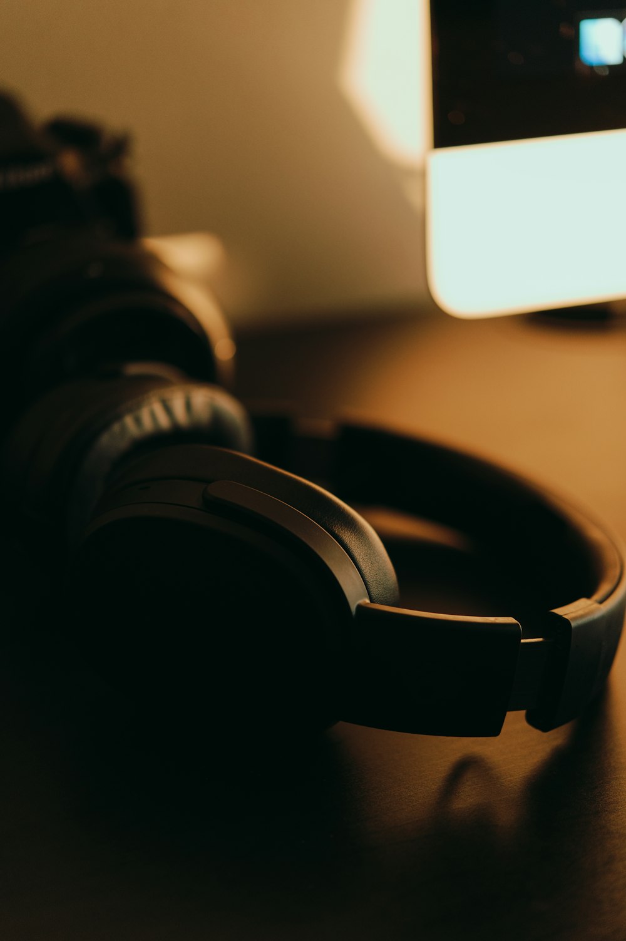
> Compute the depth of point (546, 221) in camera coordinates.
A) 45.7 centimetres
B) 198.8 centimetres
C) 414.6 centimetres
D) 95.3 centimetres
A)
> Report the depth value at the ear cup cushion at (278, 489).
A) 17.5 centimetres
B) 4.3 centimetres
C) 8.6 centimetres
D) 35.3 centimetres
D)
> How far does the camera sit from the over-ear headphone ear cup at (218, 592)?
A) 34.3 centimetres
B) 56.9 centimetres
A)
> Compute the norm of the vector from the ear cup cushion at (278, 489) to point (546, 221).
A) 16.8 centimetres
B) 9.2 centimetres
A)
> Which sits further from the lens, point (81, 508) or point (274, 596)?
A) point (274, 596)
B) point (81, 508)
B)
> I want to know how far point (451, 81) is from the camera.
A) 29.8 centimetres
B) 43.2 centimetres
B)
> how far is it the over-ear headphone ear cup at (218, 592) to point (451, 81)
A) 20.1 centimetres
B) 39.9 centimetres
A)
